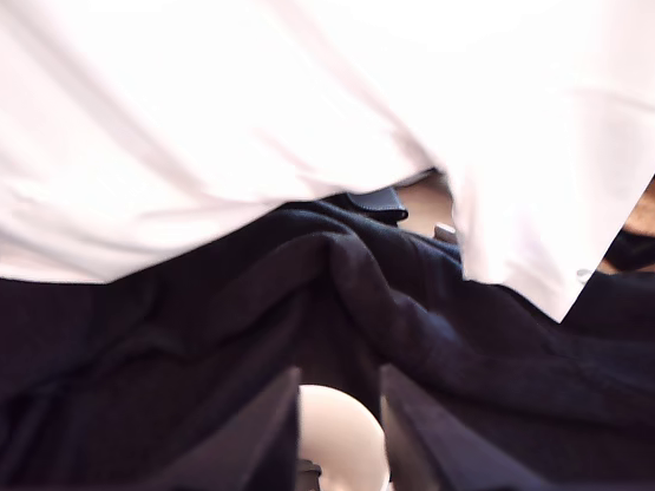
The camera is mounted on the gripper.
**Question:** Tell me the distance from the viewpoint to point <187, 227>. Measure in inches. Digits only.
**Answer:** 14.7

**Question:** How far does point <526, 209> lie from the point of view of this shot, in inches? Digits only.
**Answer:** 15.2

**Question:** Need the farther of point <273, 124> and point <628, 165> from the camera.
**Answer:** point <628, 165>

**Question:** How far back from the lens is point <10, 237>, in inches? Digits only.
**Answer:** 13.9

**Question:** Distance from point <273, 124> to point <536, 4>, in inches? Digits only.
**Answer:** 6.7

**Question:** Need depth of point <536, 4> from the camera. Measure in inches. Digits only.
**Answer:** 12.7

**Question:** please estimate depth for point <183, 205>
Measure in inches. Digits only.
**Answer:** 14.1

